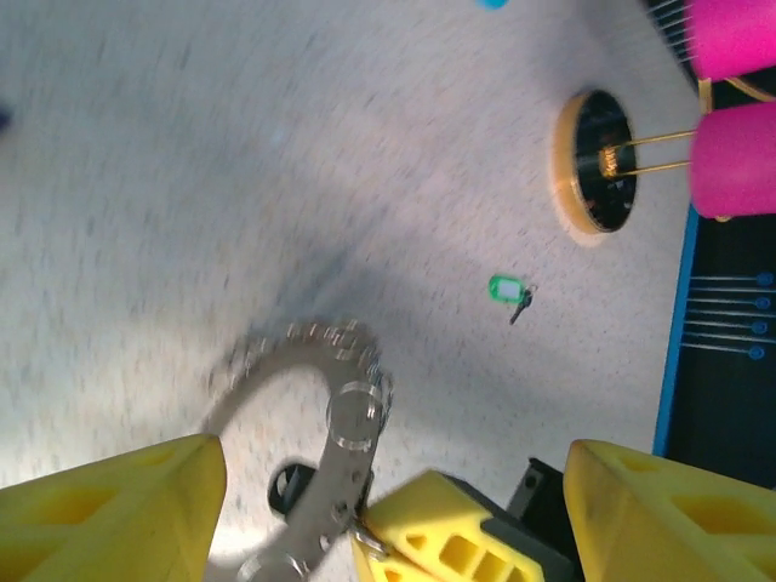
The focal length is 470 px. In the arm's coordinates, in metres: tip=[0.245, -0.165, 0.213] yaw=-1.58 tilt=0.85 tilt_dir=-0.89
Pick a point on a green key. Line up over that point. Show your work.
Green key: pixel (507, 290)
Spot straight below the gripper: (144, 364)
Offset right in the image ~ 0.304 m
Offset up in the image ~ 0.045 m
Image right, in the arm's axes = (cos(yaw), sin(yaw)) = (cos(-1.58), sin(-1.58)) = (-0.009, -1.000)
Image up, in the arm's axes = (-sin(yaw), cos(yaw)) = (1.000, -0.009)
Move = offset right * image right + offset up * image up = 0.304 * (-0.009, -1.000) + 0.045 * (1.000, -0.009) = (0.042, -0.304) m
New position = tip + move = (0.245, -0.165) + (0.042, -0.304) = (0.287, -0.469) m
Length of the move = sqrt(0.042**2 + (-0.304)**2) = 0.307 m
Lined up before moving (within 0.02 m)? 0.307 >= 0.02, so no
